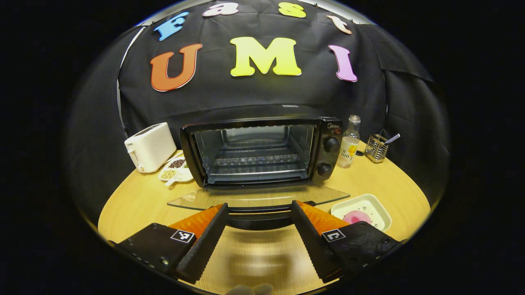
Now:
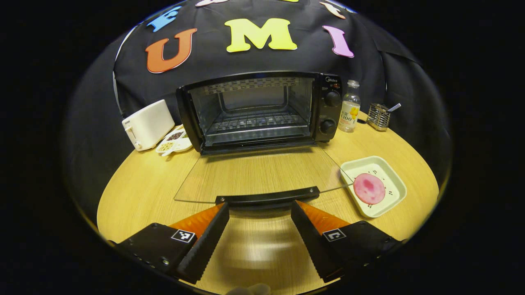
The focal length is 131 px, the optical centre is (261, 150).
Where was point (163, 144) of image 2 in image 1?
[165, 170]
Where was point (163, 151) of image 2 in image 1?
[165, 179]
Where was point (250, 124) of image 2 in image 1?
[251, 162]
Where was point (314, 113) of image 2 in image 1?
[313, 158]
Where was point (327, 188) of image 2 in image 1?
hidden
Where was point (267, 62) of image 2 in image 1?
[270, 88]
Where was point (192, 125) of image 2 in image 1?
[196, 164]
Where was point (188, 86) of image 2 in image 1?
[191, 128]
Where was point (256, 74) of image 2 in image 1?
[259, 122]
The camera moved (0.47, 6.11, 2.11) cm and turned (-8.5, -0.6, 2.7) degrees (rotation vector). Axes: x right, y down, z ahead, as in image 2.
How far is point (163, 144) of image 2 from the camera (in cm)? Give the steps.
In image 1: (165, 170)
Lens distortion: too large to triangulate
Estimated depth ≈ 34.6 cm
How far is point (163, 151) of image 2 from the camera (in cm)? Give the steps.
In image 1: (165, 179)
Lens distortion: too large to triangulate
Estimated depth ≈ 31.2 cm
